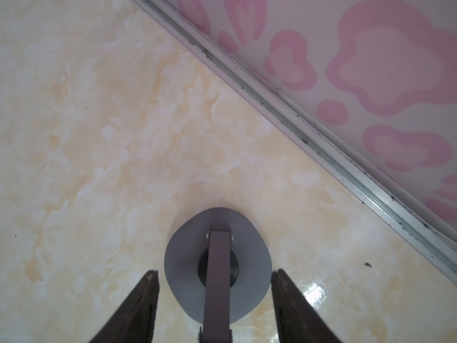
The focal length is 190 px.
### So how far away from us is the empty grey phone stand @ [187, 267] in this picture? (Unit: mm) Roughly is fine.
around 157 millimetres

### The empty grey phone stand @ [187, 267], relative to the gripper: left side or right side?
left

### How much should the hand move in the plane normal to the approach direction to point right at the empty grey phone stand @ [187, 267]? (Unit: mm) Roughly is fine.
20 millimetres left, 48 millimetres down

